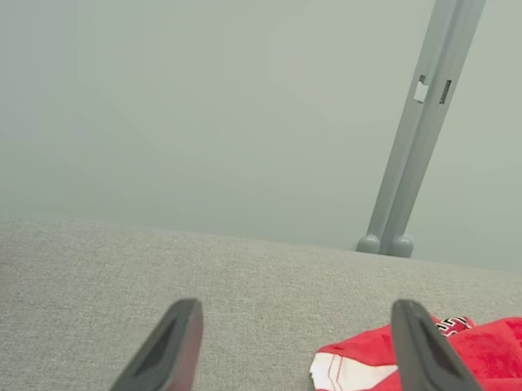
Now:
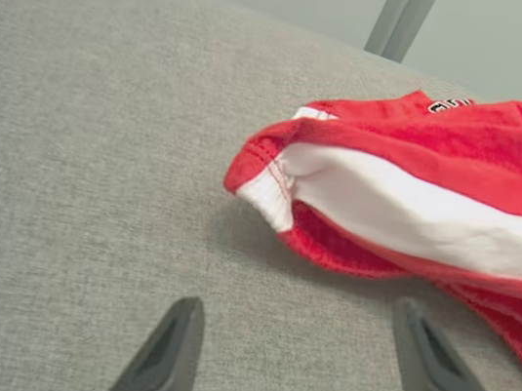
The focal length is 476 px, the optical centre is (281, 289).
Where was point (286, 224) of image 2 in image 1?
out of view
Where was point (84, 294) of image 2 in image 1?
out of view
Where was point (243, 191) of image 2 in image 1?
out of view
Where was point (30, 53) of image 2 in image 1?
[91, 355]
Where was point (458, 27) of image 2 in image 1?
[449, 197]
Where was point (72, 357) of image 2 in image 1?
out of view
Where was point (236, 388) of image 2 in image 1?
out of view
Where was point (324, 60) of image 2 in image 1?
[332, 290]
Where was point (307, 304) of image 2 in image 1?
out of view
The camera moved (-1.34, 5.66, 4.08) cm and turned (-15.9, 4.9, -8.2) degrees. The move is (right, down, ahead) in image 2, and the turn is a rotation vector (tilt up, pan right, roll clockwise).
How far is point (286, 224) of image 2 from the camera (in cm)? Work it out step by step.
Same point in image 1: out of view, so can't triangulate
Depth by eye ≈ 17.1 cm
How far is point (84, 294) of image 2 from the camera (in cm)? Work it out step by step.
Same point in image 1: out of view, so can't triangulate
Depth by eye ≈ 14.8 cm
